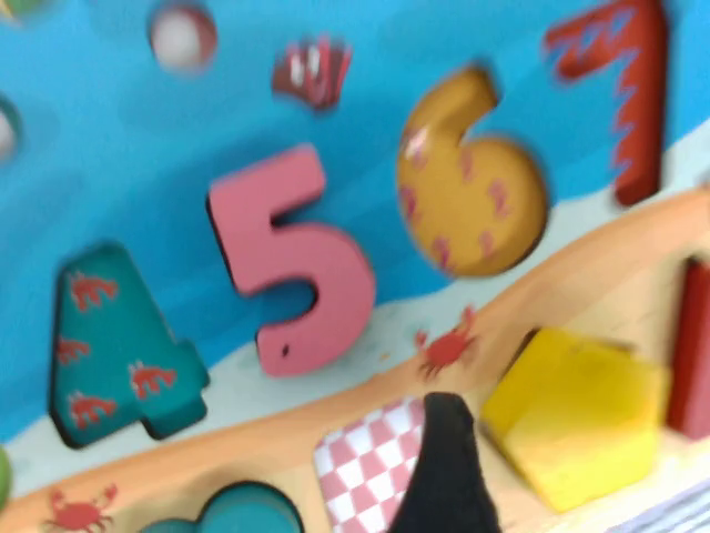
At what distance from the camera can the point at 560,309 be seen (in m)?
0.133

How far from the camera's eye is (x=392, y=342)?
12.8cm

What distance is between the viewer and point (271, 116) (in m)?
0.114

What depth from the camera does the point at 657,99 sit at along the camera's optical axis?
0.417 feet

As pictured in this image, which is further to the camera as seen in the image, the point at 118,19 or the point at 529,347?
the point at 529,347

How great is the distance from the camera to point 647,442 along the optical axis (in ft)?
0.443

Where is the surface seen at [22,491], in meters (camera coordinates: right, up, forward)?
(-0.060, -0.039, 0.123)

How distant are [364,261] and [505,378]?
0.129 ft

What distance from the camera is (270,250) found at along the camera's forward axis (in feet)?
0.377

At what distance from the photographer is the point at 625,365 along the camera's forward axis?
0.429 ft

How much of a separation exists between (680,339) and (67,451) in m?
0.120

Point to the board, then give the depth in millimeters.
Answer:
(133, 167), 112 millimeters

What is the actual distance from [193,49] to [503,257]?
6.6 cm

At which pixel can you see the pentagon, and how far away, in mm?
(576,418), 131 mm

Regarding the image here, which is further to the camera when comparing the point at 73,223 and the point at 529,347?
the point at 529,347

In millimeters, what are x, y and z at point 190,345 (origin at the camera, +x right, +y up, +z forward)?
(-30, -13, 123)

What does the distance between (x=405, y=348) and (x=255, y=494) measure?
39mm

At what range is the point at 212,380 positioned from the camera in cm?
12.4
